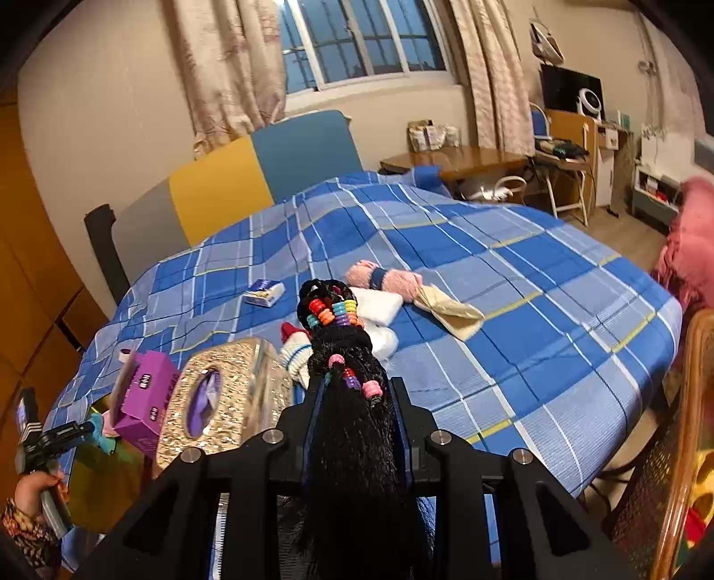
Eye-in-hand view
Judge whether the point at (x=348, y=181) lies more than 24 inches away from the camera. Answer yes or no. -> Yes
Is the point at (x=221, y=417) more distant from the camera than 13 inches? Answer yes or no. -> No
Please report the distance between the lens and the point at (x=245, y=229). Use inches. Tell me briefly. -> 33.7 inches from the camera.
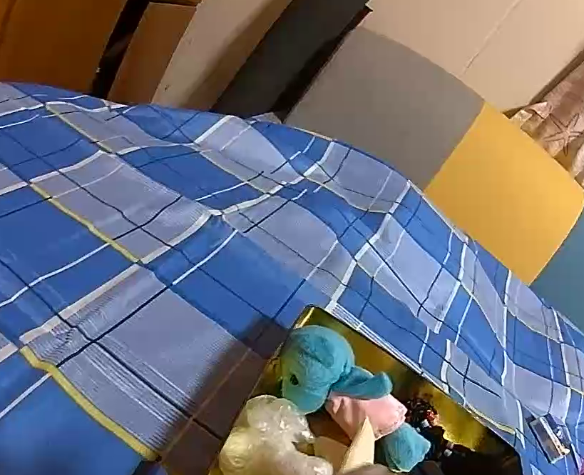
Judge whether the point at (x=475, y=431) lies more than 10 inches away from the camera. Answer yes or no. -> Yes
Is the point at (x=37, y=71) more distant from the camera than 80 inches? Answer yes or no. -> No
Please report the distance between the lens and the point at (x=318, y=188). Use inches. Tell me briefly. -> 30.1 inches from the camera.
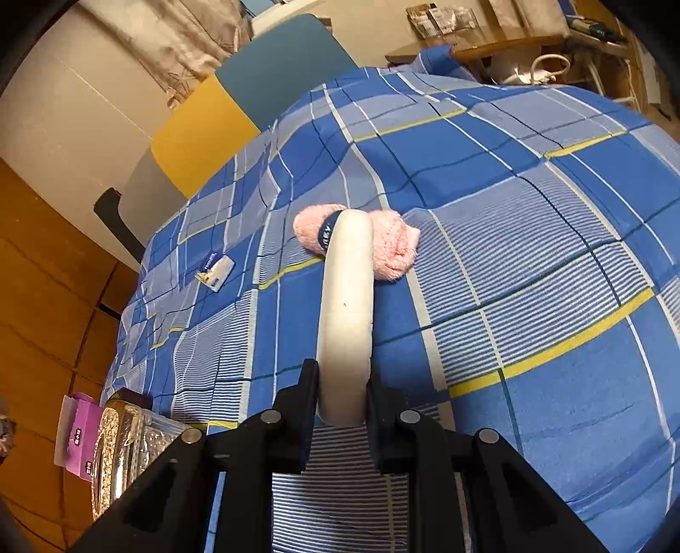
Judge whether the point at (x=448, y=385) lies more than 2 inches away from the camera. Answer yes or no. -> Yes
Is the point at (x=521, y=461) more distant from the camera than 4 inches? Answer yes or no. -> No
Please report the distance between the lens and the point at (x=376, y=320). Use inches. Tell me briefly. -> 7.5 inches from the camera.
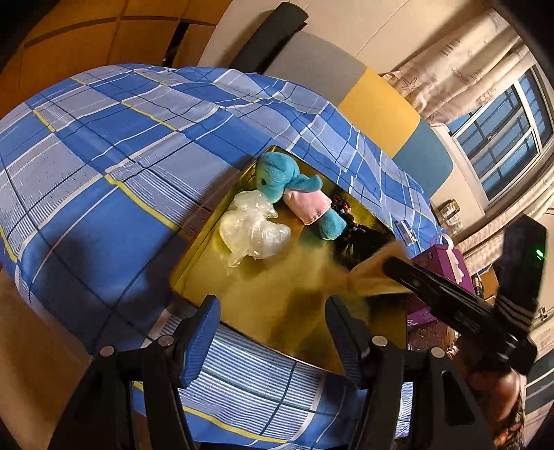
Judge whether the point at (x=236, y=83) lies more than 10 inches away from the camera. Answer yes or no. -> Yes
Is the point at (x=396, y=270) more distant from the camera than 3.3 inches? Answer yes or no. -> Yes
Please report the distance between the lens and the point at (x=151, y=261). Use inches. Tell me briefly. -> 7.0 inches from the camera.
